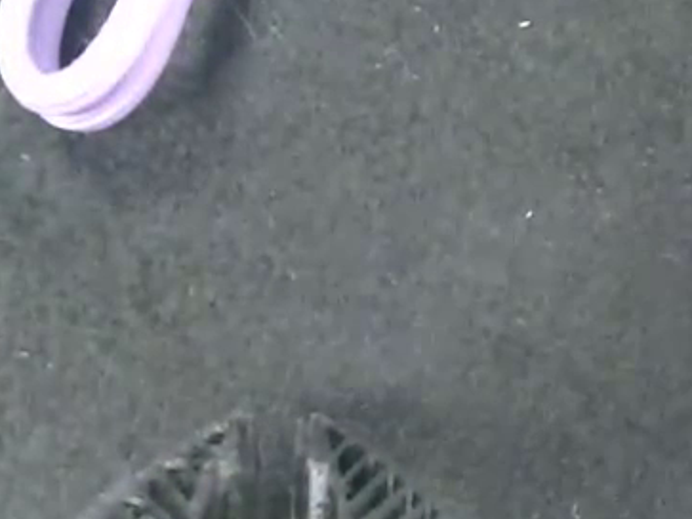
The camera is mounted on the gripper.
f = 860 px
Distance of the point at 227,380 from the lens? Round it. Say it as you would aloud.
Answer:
Fifteen centimetres
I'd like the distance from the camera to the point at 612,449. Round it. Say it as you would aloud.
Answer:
Fifteen centimetres
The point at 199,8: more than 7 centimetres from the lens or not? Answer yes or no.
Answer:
Yes
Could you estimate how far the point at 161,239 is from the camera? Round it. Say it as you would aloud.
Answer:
Sixteen centimetres
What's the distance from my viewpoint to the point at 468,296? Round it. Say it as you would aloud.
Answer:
Sixteen centimetres
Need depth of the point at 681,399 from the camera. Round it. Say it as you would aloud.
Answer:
Sixteen centimetres
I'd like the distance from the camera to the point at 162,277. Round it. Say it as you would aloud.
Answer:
Sixteen centimetres
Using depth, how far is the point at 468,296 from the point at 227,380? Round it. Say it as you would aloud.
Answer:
Five centimetres
